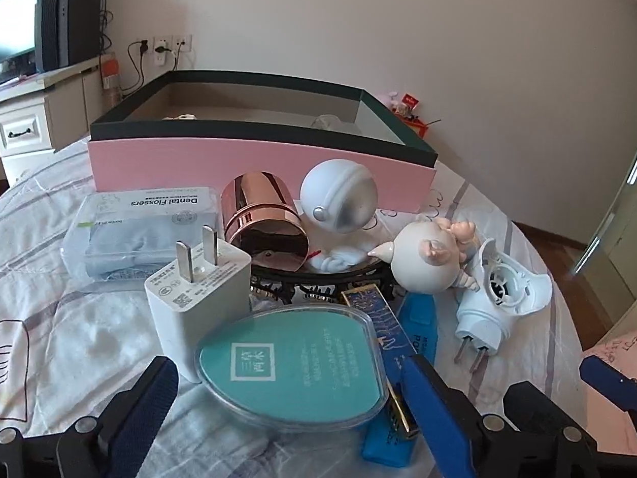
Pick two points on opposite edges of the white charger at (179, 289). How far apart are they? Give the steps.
Real size ≈ 3.2 cm
Edge pixels: (155, 272), (224, 322)
Size in the image = √((224 − 155)² + (322 − 272)²) = 85 px
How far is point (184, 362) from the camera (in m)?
0.118
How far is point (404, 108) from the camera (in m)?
1.227
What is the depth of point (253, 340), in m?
0.116
